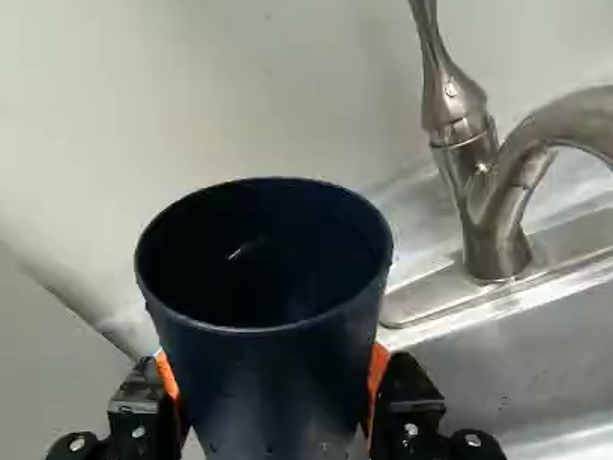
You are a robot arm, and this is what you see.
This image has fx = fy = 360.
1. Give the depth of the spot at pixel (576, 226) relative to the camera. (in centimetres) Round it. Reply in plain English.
The spot at pixel (576, 226) lies at roughly 38 cm from the camera.
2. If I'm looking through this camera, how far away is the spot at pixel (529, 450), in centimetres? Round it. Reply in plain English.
In this image, the depth of the spot at pixel (529, 450) is roughly 39 cm.
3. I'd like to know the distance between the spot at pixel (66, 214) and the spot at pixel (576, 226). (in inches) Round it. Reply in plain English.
distance from the spot at pixel (66, 214) to the spot at pixel (576, 226) is roughly 22 in
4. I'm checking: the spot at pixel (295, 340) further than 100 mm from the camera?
no
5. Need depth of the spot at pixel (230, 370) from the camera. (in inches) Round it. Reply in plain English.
In camera coordinates, the spot at pixel (230, 370) has a depth of 3 in.
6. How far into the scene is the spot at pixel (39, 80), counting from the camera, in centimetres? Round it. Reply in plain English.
Measured from the camera, the spot at pixel (39, 80) is 36 cm away.
